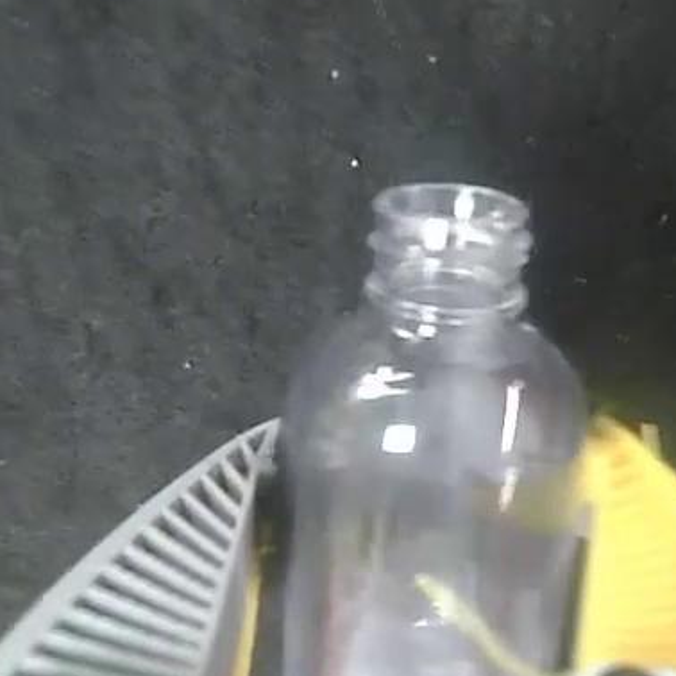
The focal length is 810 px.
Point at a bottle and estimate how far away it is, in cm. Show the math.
Location: (433, 437)
Endpoints: (288, 478), (573, 478)
Size in the image = 573 - 288 = 285 px
Physical size ~ 3.9 cm
Distance = focal length * physical size / size in the image = 810 * 3.9 / 285 = 11.1 cm
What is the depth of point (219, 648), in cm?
9.0
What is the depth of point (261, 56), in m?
0.13
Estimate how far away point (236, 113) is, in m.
0.13
